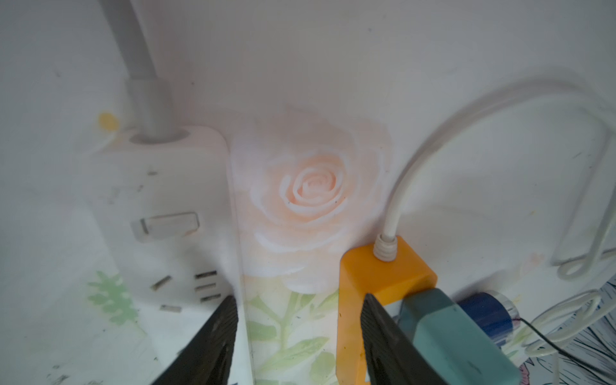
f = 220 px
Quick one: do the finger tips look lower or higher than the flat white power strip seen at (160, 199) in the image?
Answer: In the image, the finger tips appear lower than the flat white power strip seen at (160, 199).
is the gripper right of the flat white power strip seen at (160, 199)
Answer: yes
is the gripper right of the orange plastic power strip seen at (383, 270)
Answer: no
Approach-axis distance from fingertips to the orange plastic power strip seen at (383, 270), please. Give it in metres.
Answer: Around 0.033 metres to go.
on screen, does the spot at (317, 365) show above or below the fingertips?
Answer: In the image, the spot at (317, 365) is below the fingertips.
